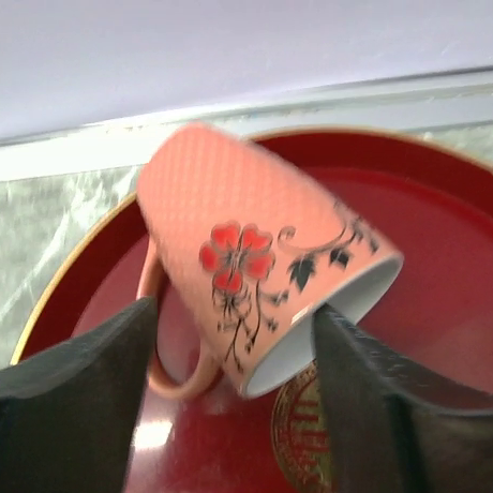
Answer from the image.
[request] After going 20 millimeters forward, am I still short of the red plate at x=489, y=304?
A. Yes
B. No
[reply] A
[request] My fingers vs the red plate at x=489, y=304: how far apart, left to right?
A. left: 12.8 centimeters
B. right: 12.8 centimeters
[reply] B
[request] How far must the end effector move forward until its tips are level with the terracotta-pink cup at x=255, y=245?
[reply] 0.5 centimeters
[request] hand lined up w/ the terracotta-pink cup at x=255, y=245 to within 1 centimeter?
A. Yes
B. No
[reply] B
